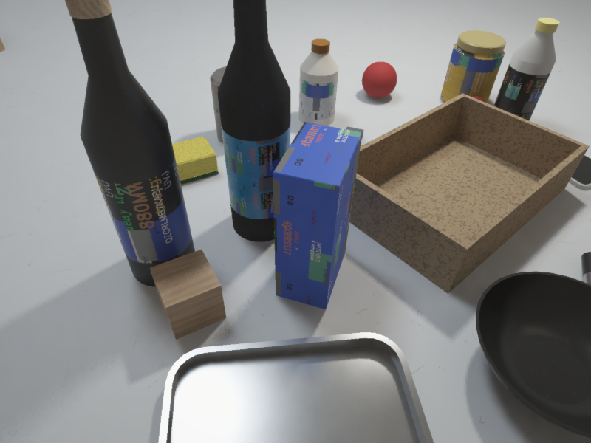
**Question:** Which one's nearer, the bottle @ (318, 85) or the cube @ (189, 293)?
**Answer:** The cube.

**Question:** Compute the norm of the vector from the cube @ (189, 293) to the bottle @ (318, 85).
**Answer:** Roughly 43.0cm.

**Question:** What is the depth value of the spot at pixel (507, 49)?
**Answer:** Roughly 102.3cm.

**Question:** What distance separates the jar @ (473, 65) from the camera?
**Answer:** Roughly 73.9cm.

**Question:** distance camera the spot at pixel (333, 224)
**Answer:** Roughly 37.9cm.

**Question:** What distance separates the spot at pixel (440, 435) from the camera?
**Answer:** Roughly 37.3cm.

